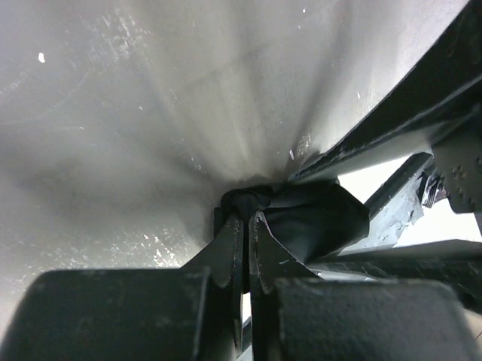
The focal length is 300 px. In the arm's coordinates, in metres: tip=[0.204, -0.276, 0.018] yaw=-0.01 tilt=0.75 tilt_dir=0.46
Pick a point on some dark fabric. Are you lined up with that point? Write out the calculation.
Dark fabric: pixel (315, 218)
Going straight down, the gripper lands at: (234, 209)
Gap right in the image: about 0.031 m
Gap up in the image: about -0.005 m
Image right, in the arm's axes = (cos(yaw), sin(yaw)) = (cos(-0.01), sin(-0.01)) = (1.000, -0.010)
Image up, in the arm's axes = (-sin(yaw), cos(yaw)) = (0.010, 1.000)
Move = gap right * image right + gap up * image up = 0.031 * (1.000, -0.010) + (-0.005) * (0.010, 1.000) = (0.031, -0.005) m
Target = tip + move = (0.204, -0.276) + (0.031, -0.005) = (0.235, -0.281) m
Length of the move = sqrt(0.031^2 + (-0.005)^2) = 0.031 m
Lined up (within 0.02 m)? 0.031 >= 0.02, so no
